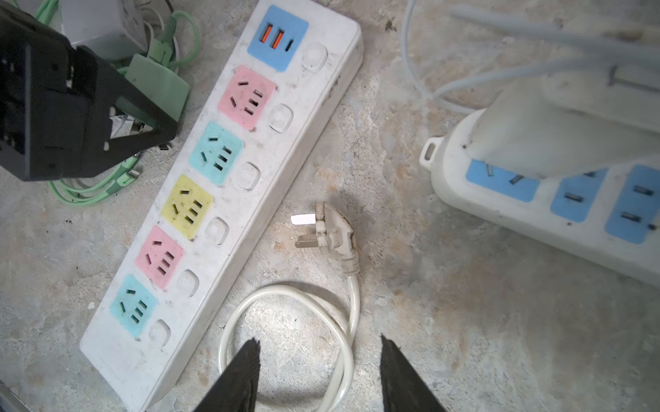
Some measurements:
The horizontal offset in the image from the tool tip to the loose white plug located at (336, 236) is 1.3 centimeters to the right.
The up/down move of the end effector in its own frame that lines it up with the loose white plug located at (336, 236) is 1.3 centimeters up.
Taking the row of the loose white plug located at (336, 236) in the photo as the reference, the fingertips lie below it.
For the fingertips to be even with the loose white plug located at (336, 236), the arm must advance 6.7 centimeters.
